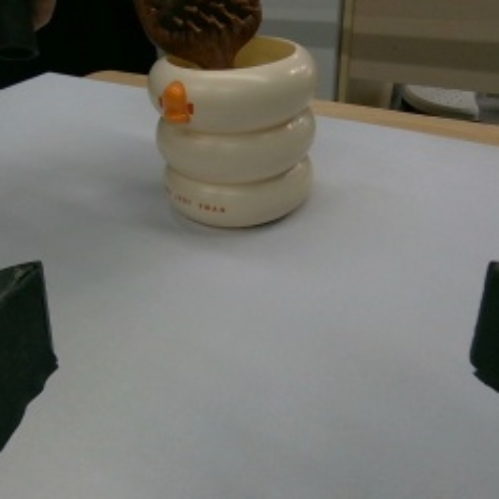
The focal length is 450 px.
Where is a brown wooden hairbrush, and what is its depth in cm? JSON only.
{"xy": [200, 30], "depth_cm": 26.8}
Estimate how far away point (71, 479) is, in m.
0.171
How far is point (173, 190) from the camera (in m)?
0.297
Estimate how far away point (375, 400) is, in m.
0.189
